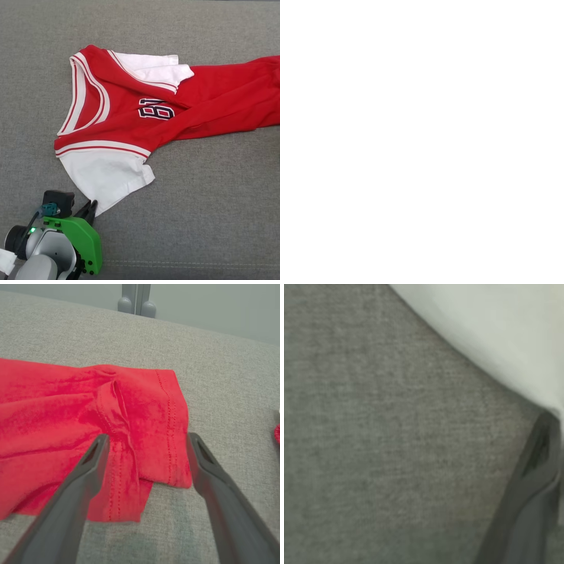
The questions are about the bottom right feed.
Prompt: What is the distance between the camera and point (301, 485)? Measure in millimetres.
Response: 98 millimetres

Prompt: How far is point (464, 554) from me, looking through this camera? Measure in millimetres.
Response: 92 millimetres

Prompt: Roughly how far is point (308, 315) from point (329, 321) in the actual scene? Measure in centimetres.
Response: 0.5 centimetres

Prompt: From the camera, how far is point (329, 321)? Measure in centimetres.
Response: 9.9 centimetres

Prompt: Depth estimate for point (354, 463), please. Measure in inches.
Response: 3.8 inches

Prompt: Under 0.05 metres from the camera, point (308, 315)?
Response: no

